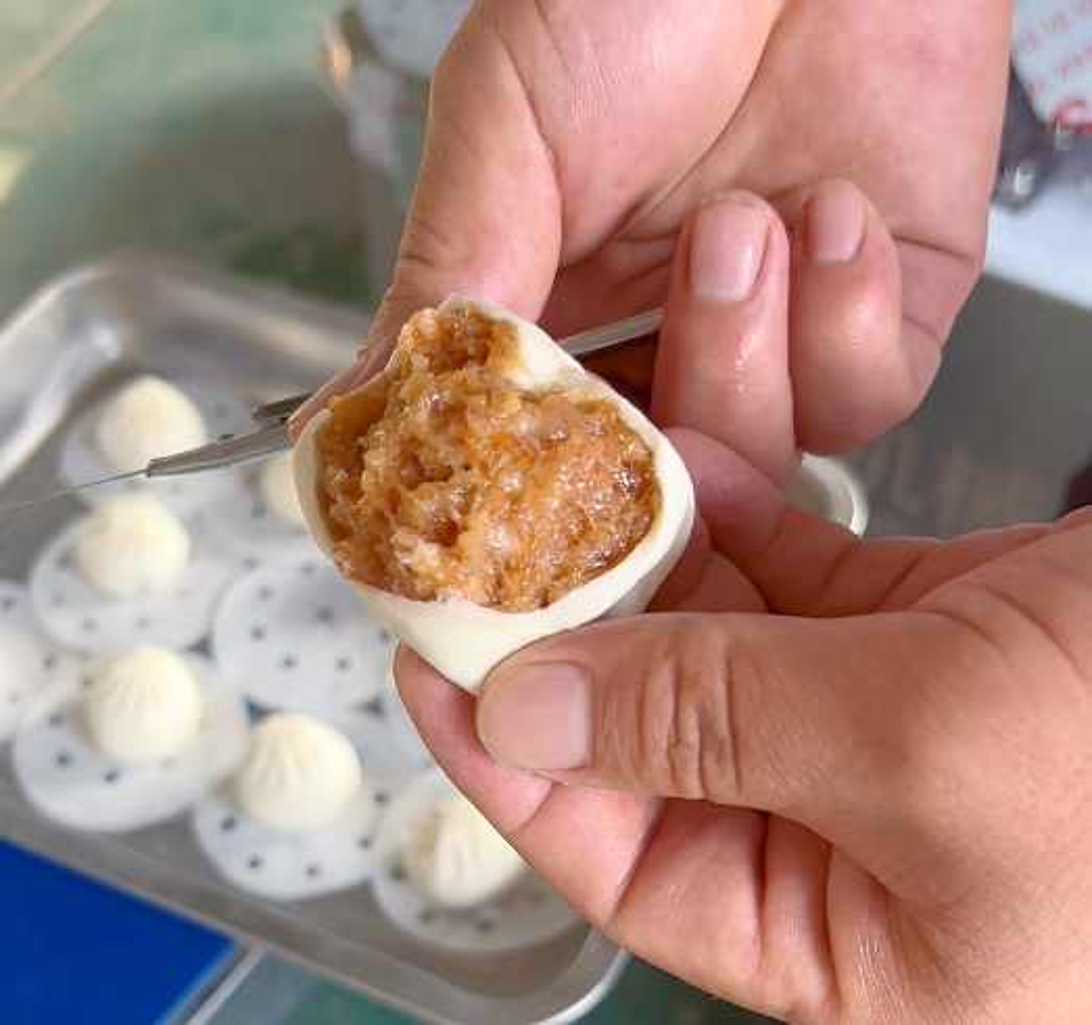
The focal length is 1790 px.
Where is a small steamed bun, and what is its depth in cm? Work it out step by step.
Position in the image: (297, 773)
Edge pixels: (236, 796), (355, 752)
Span in pixels = sqrt((355 - 236)^2 + (796 - 752)^2) = 127 px
Real span: about 3.9 cm
Depth = focal length * real span / span in pixels = 1790 * 3.9 / 127 = 55.0 cm
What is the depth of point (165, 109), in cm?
73.9
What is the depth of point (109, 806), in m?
0.562
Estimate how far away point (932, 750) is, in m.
0.335
